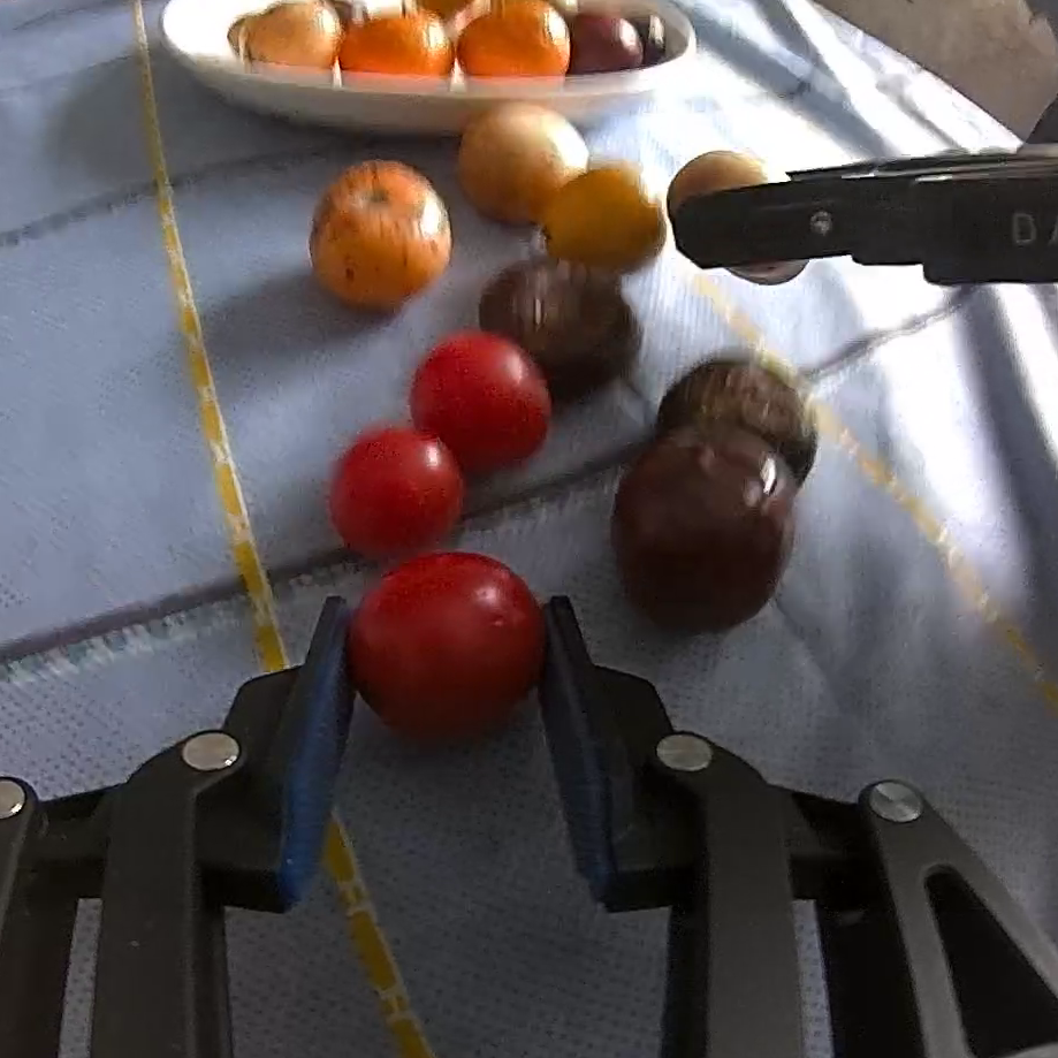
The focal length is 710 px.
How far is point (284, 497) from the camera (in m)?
0.159
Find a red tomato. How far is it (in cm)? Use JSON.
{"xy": [447, 640], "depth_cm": 10.2}
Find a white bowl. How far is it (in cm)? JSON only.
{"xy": [433, 108], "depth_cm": 22.8}
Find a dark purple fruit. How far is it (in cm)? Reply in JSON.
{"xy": [700, 537], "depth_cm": 12.2}
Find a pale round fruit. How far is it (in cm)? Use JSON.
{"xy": [715, 177], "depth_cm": 16.2}
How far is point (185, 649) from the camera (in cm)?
13.4
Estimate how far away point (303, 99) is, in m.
0.230
